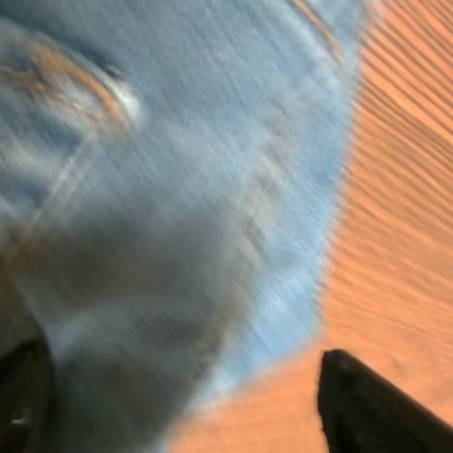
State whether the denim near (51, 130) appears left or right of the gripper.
left
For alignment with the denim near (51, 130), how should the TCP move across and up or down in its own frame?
3.3 centimeters to the left; 4.1 centimeters up
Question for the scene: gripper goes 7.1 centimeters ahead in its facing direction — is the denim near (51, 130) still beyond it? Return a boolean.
false
